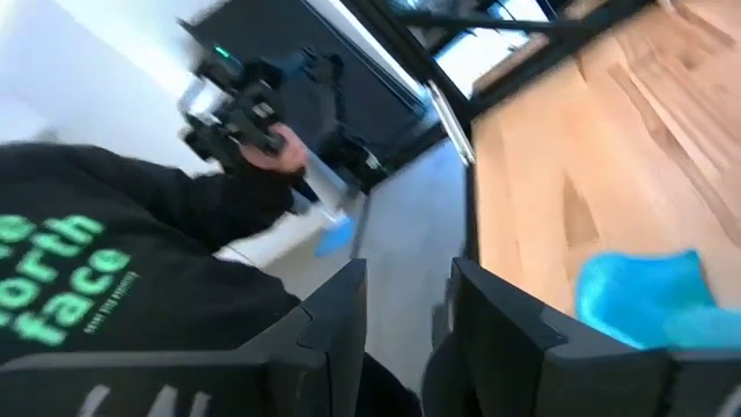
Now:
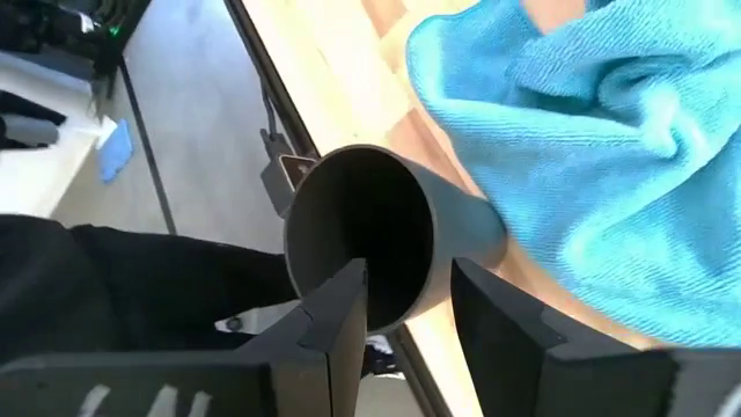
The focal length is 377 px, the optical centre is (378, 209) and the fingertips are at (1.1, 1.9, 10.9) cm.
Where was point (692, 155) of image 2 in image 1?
out of view
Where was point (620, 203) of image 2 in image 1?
out of view
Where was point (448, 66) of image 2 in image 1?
[610, 294]
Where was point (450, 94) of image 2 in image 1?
[598, 315]
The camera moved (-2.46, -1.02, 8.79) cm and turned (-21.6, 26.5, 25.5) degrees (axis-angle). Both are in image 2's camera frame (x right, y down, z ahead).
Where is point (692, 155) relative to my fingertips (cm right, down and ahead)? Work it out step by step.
Match in image 1: out of view, so can't triangulate
Estimated depth ≈ 17.4 cm
Right of the camera ≈ 14.7 cm
Down from the camera ≈ -2.5 cm
Offset = (right, down, depth) − fingertips = (14.7, -2.5, 17.4) − (1.1, 1.9, 10.9) = (13.6, -4.4, 6.5) cm
Would closing now pinch that exact spot? no
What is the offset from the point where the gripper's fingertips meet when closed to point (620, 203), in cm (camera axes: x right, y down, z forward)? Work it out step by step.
Match in image 1: out of view, so can't triangulate
Estimated depth ≈ 19.0 cm
Right of the camera = (x − centre x) × depth / focal length = (620 − 378) × 19.0 / 377 = 12.2 cm
Down from the camera = (y − centre y) × depth / focal length = (203 − 209) × 19.0 / 377 = -0.3 cm
Offset = (right, down, depth) − fingertips = (12.2, -0.3, 19.0) − (1.1, 1.9, 10.9) = (11.1, -2.2, 8.1) cm
Would closing now pinch that exact spot? no
